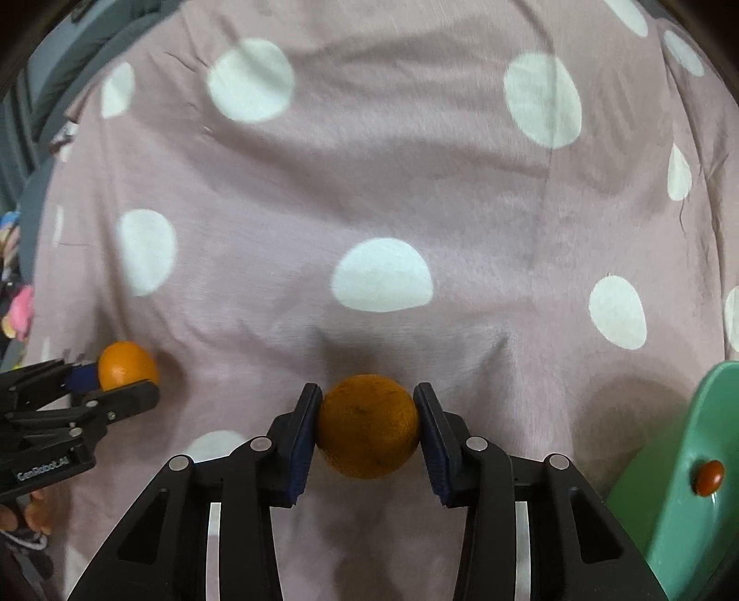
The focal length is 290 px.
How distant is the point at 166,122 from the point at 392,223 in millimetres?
215

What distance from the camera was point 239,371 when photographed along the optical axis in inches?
7.04

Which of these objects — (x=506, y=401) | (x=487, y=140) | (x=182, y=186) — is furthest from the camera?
(x=182, y=186)

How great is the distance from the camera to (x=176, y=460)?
2.39 inches

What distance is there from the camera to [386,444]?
0.285 feet

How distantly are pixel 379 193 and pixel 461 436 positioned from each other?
6.08 inches

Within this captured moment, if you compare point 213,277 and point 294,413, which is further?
point 213,277

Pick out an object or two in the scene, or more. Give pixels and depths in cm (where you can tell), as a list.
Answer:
- green bowl [679,463]
- darker orange [368,426]: 8.8 cm

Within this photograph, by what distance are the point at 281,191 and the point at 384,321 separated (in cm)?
11.8

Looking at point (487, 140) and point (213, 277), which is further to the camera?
point (213, 277)

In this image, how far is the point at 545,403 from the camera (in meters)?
0.11

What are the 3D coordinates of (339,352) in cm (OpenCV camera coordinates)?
(-1.6, 2.0, 15.9)

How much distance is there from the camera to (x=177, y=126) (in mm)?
155

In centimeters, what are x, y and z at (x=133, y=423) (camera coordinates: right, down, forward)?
(-18.6, 8.4, 15.6)

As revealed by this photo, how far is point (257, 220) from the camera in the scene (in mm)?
190

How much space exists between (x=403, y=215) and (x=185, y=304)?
169mm

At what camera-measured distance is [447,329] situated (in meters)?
0.15

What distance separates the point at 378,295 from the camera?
18.4 centimetres
